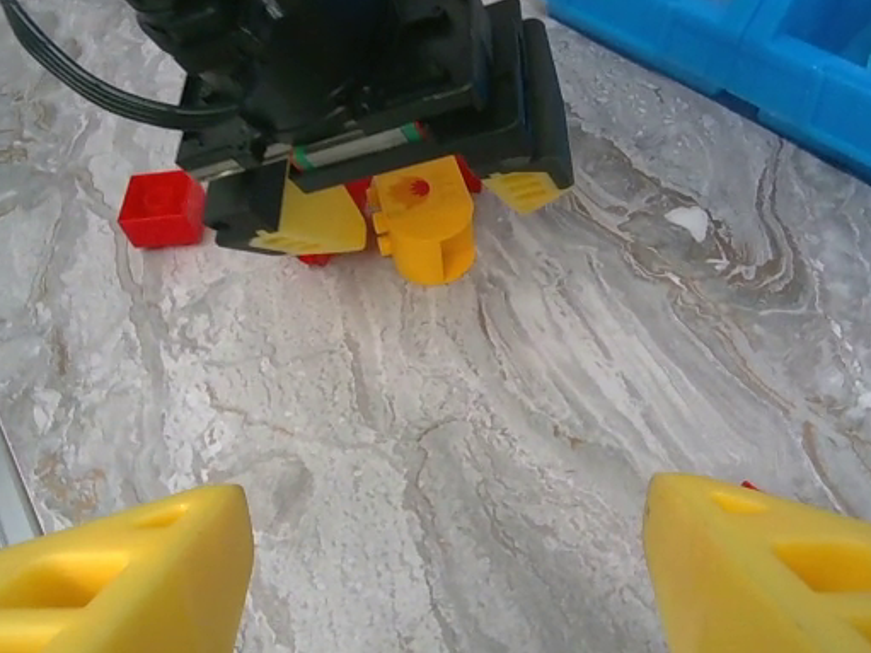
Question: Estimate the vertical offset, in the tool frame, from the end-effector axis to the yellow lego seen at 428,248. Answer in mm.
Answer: Down by 42 mm

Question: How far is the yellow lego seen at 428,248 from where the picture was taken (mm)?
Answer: 276 mm

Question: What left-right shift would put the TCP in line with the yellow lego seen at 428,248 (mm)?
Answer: Left by 5 mm

